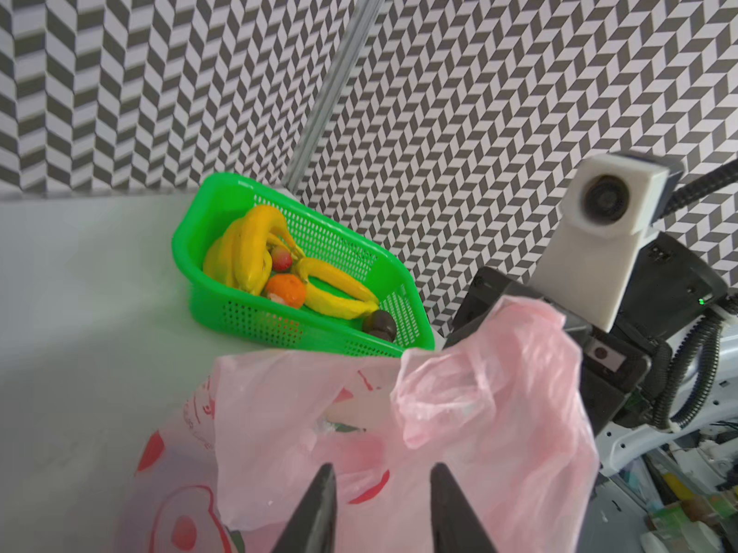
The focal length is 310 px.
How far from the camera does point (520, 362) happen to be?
0.355 feet

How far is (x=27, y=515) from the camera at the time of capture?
0.213 m

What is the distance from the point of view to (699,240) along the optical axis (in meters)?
0.555

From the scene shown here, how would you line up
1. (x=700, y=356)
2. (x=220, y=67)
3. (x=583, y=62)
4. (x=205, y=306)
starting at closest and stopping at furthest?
(x=700, y=356), (x=205, y=306), (x=220, y=67), (x=583, y=62)

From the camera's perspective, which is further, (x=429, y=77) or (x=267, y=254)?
(x=429, y=77)

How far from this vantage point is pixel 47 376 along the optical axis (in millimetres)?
279

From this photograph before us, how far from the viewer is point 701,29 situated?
50.1 centimetres

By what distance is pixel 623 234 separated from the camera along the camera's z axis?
144 mm

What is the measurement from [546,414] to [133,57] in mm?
572

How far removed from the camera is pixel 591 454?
9.5 cm

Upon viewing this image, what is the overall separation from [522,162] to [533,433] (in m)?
0.652

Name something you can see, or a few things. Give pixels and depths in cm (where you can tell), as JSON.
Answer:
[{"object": "green mesh basket", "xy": [183, 258]}, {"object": "strawberry", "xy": [282, 259], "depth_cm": 52.8}]

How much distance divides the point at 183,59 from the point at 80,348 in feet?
1.285

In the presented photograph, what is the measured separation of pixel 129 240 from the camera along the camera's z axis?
1.427 ft

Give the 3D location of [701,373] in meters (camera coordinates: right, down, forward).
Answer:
(0.256, 0.069, 0.225)

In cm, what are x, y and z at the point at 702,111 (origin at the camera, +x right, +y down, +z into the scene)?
(55.0, -25.6, 51.8)

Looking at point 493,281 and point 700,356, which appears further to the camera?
point 700,356

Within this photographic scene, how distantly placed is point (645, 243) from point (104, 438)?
16.31 inches
